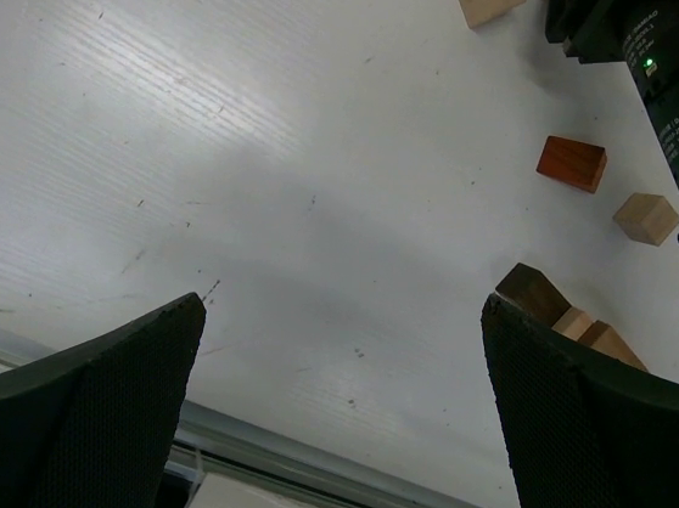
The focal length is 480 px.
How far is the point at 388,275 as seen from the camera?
35.7 cm

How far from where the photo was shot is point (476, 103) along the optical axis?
343mm

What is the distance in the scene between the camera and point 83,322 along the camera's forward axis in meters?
0.321

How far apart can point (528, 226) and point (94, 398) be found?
1.130 feet

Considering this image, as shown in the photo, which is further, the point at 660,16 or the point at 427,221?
the point at 427,221

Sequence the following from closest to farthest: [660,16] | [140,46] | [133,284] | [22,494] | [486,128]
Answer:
1. [22,494]
2. [660,16]
3. [140,46]
4. [133,284]
5. [486,128]

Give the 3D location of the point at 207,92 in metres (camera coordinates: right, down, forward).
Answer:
(-0.084, -0.103, 0.306)

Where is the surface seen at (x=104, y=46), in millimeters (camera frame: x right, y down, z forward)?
(-142, -125, 290)

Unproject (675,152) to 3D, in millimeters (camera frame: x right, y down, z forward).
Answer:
(169, -51, 230)

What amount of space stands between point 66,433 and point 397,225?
0.934ft

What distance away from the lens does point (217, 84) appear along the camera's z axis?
1.006ft

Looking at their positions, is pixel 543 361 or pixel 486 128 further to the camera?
pixel 486 128

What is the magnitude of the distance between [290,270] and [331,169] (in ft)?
0.252

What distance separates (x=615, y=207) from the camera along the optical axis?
0.384 meters

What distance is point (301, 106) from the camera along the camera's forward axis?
0.319m

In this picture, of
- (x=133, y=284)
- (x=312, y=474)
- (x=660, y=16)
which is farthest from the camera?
(x=312, y=474)

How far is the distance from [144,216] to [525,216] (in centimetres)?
27.8

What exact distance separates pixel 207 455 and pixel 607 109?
0.408 m

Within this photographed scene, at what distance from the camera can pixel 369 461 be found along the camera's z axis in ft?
1.268

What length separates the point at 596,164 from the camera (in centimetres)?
34.1

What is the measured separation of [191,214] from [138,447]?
0.226m

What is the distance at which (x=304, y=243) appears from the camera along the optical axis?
1.112 feet
